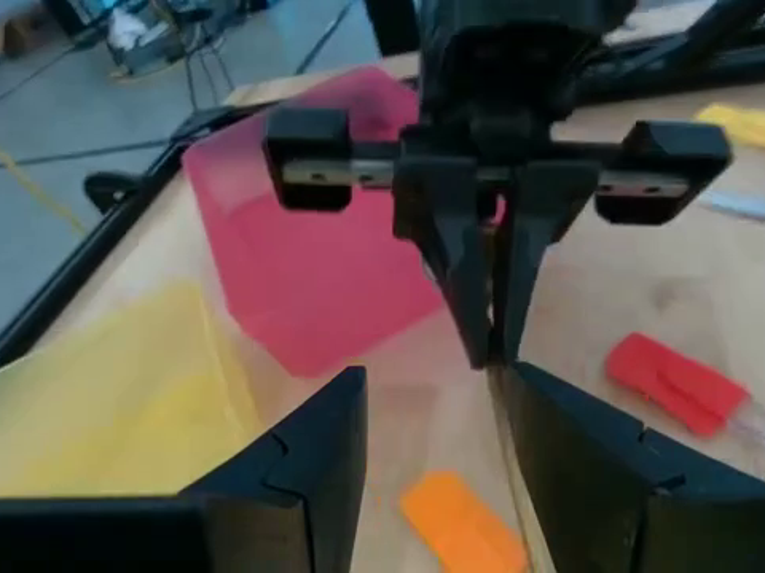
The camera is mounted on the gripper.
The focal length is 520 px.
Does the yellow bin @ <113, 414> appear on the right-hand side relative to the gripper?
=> no
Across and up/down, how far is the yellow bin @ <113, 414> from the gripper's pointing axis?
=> left: 188 millimeters, down: 135 millimeters
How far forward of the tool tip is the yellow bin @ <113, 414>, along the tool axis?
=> 190 millimeters
